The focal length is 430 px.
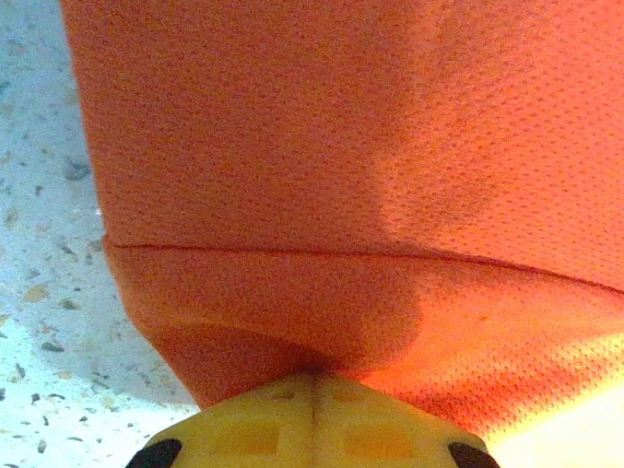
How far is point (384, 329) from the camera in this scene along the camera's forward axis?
0.076 meters

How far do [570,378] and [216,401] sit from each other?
70mm

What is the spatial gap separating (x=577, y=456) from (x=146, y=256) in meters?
0.121

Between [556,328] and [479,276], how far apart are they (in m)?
0.021

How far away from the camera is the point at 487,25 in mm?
62

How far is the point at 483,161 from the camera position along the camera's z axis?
0.228 ft

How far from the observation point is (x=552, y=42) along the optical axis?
0.064m

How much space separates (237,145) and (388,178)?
2.4 cm

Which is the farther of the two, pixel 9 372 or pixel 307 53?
pixel 9 372

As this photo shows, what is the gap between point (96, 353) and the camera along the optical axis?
0.082 meters

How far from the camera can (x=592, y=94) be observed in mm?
67

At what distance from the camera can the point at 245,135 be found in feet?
0.211

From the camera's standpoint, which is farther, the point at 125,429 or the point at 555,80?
the point at 125,429

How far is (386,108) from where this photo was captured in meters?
0.065

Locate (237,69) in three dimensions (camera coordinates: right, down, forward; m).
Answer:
(-0.011, -0.023, 0.061)

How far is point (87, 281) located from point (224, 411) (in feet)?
0.110

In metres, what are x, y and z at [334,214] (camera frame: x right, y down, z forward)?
(0.004, -0.003, 0.070)

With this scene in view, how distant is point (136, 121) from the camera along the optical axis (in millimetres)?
62

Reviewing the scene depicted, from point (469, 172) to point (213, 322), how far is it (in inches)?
1.98

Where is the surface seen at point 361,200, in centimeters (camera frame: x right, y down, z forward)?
(0.8, -0.5, 7.0)
